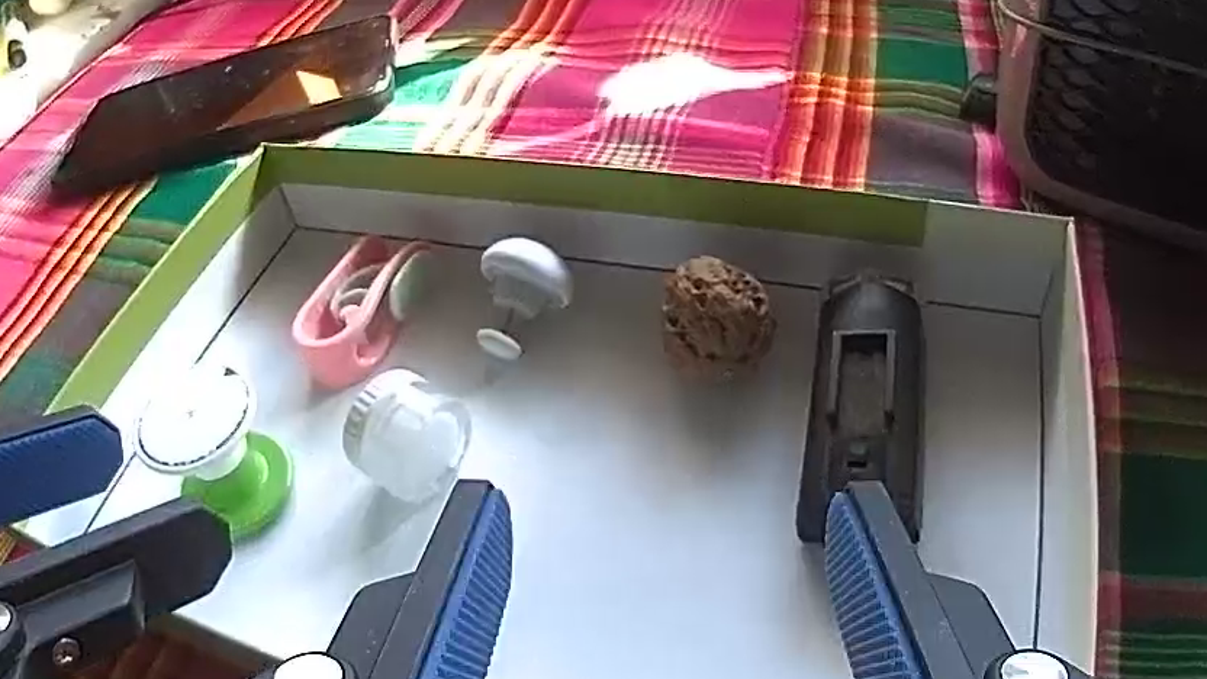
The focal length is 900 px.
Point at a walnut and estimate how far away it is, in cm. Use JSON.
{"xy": [718, 318], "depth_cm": 20.7}
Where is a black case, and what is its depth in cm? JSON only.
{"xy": [863, 396], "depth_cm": 19.2}
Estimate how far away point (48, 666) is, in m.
0.096
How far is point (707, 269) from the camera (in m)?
0.214
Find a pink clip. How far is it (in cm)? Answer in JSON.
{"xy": [348, 314], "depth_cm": 23.1}
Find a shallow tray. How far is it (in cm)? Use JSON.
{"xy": [1068, 408], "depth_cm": 18.1}
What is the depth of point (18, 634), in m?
0.091
